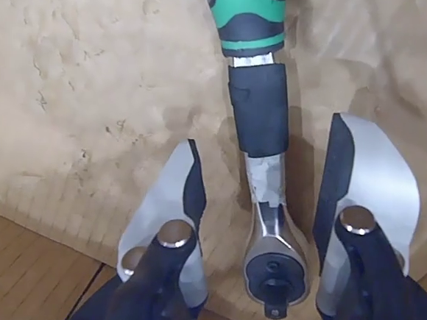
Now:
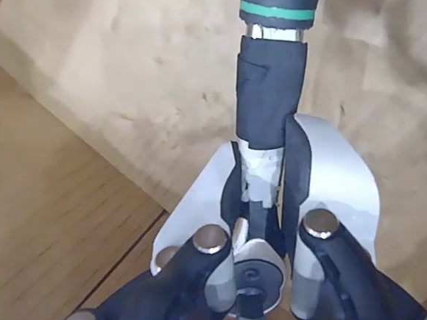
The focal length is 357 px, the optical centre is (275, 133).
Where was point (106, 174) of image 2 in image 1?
[24, 244]
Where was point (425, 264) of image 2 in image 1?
hidden
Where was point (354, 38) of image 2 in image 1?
hidden
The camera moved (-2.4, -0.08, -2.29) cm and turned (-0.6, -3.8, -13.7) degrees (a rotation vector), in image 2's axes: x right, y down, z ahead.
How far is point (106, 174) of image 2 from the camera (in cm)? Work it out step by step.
Same point in image 1: (24, 244)
Lens distortion: small
With the camera's turn undone = (24, 244) rotated by (0.6, 3.8, 13.7) degrees = (41, 178)
Parallax in x = 41 - 106 = -65 px
Pixels from centre = 41 - 275 = -234 px
Depth = (focal length × move right - pixels from centre × move ahead) / parallax = (357 × (-2.4) - (-234) × (-2.29)) / (-65) = (-856.8 - 535.86) / (-65) = -1392.66 / (-65) = 21.4 cm
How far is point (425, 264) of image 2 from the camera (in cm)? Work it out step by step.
Same point in image 1: hidden, so can't triangulate
Depth ≈ 19.1 cm
